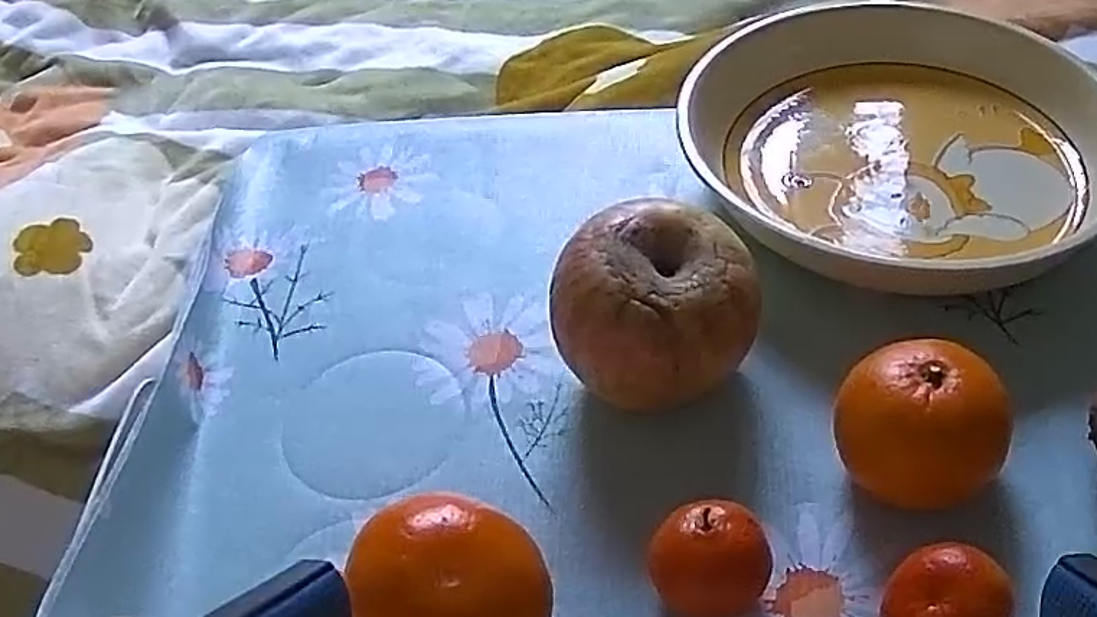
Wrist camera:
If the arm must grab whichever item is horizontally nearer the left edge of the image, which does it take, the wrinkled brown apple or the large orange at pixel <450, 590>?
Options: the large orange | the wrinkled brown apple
the large orange
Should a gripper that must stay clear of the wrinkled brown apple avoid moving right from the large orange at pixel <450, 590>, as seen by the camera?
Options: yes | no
yes
